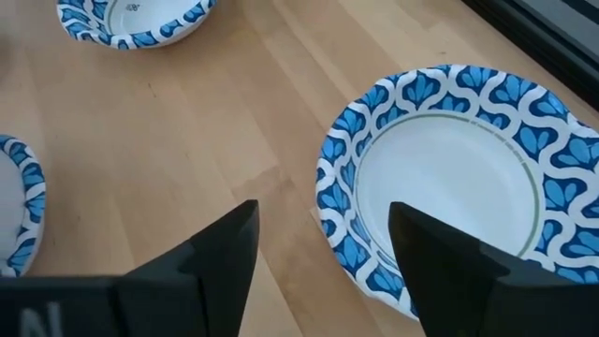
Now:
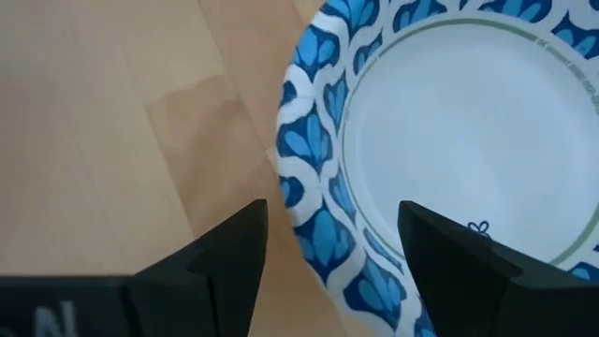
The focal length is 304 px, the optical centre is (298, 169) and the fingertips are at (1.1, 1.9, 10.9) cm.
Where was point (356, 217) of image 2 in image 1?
[371, 243]
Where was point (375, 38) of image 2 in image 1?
[367, 135]
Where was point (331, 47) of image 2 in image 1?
[341, 146]
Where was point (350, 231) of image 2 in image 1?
[366, 249]
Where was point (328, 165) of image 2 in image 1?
[349, 212]
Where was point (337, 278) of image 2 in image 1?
[361, 273]
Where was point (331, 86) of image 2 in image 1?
[344, 166]
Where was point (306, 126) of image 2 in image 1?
[332, 191]
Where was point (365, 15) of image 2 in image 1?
[358, 125]
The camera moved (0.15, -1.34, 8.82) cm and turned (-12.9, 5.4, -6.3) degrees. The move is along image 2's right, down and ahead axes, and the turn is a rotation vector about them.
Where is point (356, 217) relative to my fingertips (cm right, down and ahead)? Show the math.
Same point in image 1: (371, 243)
Lens distortion: small
Corrected for the turn = (371, 243) rotated by (12.9, -5.4, 6.3) degrees = (335, 178)
Shift in y = 178 - 217 = -39 px
Pixels from centre = 178 - 169 = 9 px
Depth = (focal length × move down - pixels from centre × move ahead) / shift = (304 × (-1.34) - 9 × 8.82) / (-39) = (-407.36 - 79.38) / (-39) = -486.74 / (-39) = 12.5 cm
Right of the camera = (x - centre x) × depth / focal length = (356 - 298) × 12.5 / 304 = 2.4 cm
Down from the camera = (y - centre y) × depth / focal length = (217 - 169) × 12.5 / 304 = 2.0 cm
From the fingertips = (right, down, depth) - fingertips = (2.4, 2.0, 12.5) - (1.1, 1.9, 10.9) = (1.3, 0.1, 1.6) cm
Would the fingertips close on that exact spot? maybe
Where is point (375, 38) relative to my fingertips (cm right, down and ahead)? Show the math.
Same point in image 1: (367, 135)
Lens distortion: small
Corrected for the turn = (367, 135) rotated by (12.9, -5.4, 6.3) degrees = (347, 71)
Shift in y = 71 - 38 = 33 px
Pixels from centre = 71 - 169 = -98 px
Depth = (focal length × move down - pixels from centre × move ahead) / shift = (304 × (-1.34) - (-98) × 8.82) / 33 = (-407.36 - (-864.36)) / 33 = 457 / 33 = 13.8 cm
Right of the camera = (x - centre x) × depth / focal length = (375 - 298) × 13.8 / 304 = 3.5 cm
Down from the camera = (y - centre y) × depth / focal length = (38 - 169) × 13.8 / 304 = -5.9 cm
From the fingertips = (right, down, depth) - fingertips = (3.5, -5.9, 13.8) - (1.1, 1.9, 10.9) = (2.4, -7.8, 2.9) cm
Would the fingertips close on that exact spot? no
